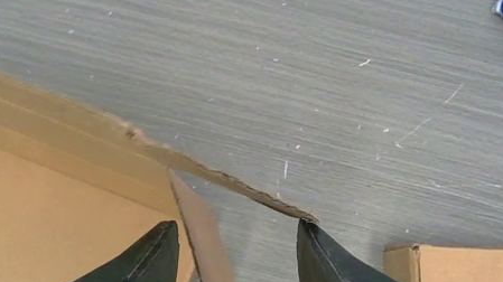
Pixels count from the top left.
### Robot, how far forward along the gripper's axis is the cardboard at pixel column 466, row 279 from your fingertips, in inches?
2.7 inches

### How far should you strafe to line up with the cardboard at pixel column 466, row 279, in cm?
right: 17.1 centimeters

